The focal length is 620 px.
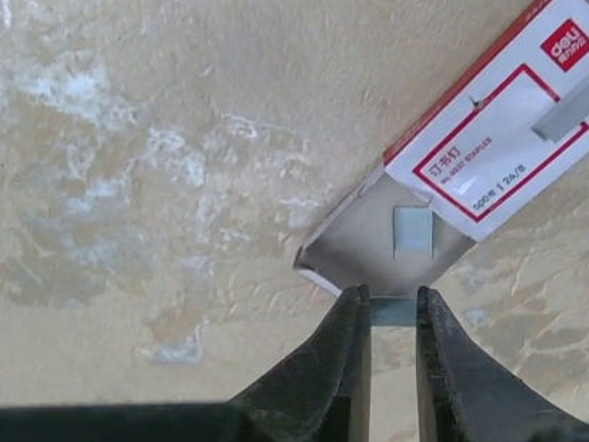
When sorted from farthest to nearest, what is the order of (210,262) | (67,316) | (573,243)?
(67,316) > (210,262) > (573,243)

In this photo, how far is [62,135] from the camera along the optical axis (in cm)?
19.9

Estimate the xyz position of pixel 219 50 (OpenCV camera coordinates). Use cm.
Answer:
(-2.0, -4.6, 17.6)

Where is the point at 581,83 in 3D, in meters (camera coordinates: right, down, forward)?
(0.074, -0.036, 0.150)

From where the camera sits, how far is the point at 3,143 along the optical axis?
0.670ft

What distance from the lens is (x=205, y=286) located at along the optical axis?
223mm

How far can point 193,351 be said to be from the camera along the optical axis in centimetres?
24.1

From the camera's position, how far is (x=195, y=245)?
0.21m

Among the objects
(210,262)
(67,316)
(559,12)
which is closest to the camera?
(559,12)

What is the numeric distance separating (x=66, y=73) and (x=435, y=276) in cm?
12.7

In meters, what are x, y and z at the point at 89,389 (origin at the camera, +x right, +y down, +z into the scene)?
(-0.080, 0.067, 0.262)

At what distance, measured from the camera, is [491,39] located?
0.527ft

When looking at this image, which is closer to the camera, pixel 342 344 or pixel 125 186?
pixel 342 344

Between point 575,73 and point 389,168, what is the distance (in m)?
0.06

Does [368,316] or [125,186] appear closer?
[368,316]

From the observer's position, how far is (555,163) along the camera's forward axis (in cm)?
16.4

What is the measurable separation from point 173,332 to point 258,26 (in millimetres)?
120

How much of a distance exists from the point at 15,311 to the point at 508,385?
0.673 ft

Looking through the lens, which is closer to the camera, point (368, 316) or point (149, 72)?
point (368, 316)

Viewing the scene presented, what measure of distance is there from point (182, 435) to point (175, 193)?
173mm

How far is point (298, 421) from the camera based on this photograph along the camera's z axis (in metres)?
0.07

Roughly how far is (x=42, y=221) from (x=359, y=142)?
4.28 inches

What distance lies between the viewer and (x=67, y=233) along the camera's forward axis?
21.9cm
